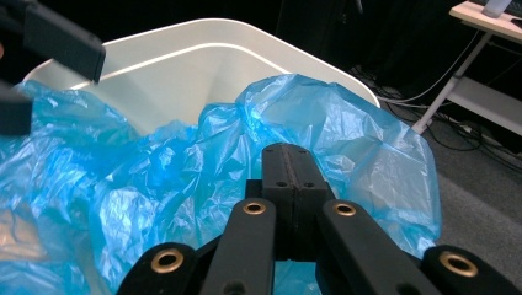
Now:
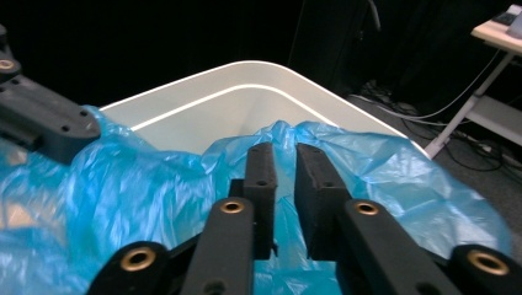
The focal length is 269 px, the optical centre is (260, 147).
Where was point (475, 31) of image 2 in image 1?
[453, 11]
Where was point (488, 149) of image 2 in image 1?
[468, 129]
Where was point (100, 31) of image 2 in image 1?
[77, 15]
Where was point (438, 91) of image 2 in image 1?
[421, 74]
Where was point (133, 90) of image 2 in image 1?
hidden
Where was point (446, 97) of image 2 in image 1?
[428, 80]
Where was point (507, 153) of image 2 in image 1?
[486, 133]
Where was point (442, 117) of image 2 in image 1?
[424, 100]
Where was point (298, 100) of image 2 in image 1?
[264, 56]
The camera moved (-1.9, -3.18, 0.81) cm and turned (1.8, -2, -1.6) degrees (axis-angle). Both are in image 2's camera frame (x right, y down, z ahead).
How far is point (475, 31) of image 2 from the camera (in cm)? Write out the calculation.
In image 1: (453, 11)
Lens distortion: small
With the camera's turn undone = (453, 11) rotated by (-1.8, 2, 1.6) degrees = (468, 24)
Shift in x = 468 - 475 = -7 px, too small to triangulate
Estimated depth: about 99.3 cm
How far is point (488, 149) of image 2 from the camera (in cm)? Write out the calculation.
In image 1: (468, 129)
Lens distortion: small
With the camera's turn undone = (468, 129) rotated by (-1.8, 2, 1.6) degrees = (483, 143)
Shift in y = 143 - 149 = -6 px, too small to triangulate
Estimated depth: about 164.0 cm
